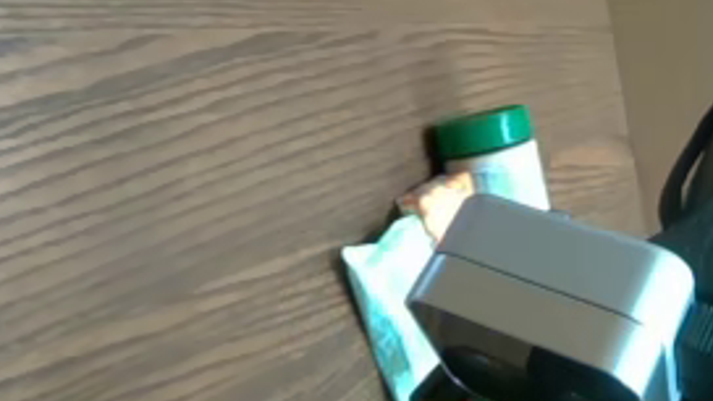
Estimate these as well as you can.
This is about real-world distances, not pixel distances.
The direct distance between the point at 321,357 and the point at 134,221 works out to 6in.
The point at 536,43 lies at roughly 30in from the camera.
Straight-line distance, the point at 470,14 to the point at 536,43: 5in.
Comparing the point at 656,137 with the point at 321,357, the nearer to the camera is the point at 321,357.
